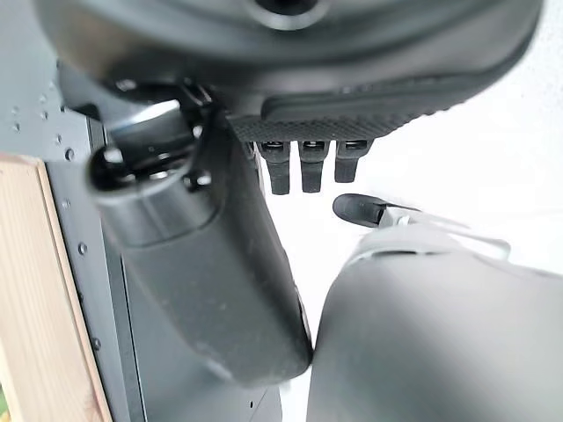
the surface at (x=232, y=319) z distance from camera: 75 millimeters
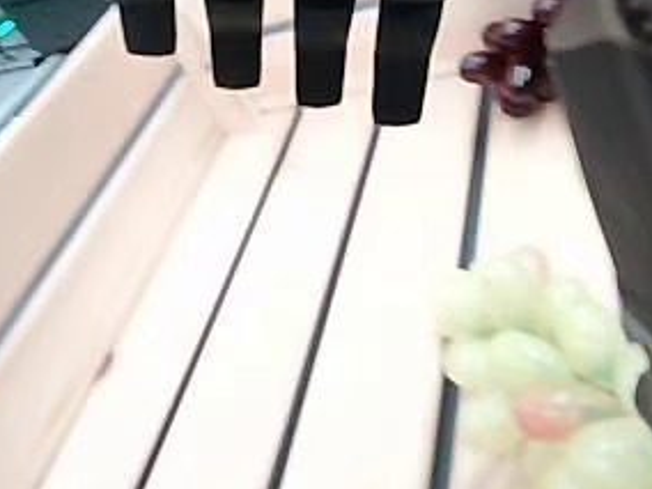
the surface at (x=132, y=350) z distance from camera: 341 millimeters
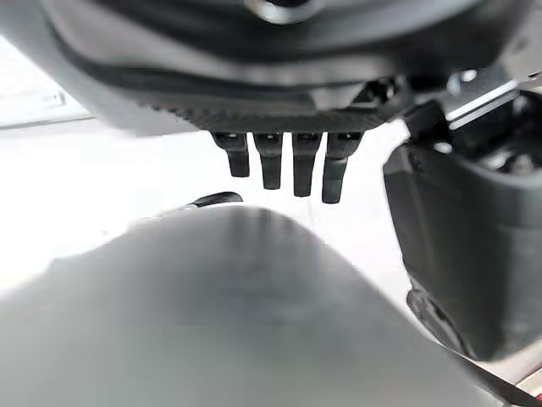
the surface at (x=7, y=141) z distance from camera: 435 millimeters
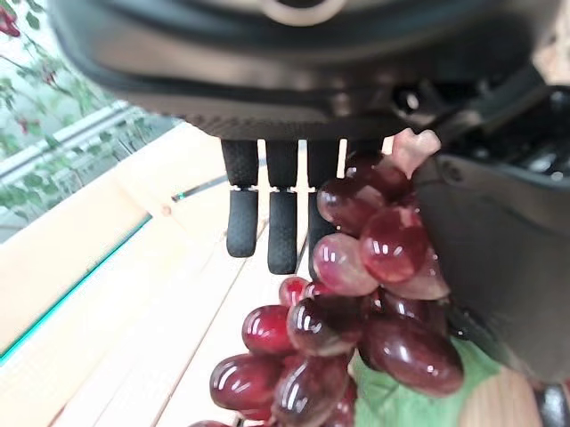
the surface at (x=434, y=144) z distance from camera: 89 millimeters
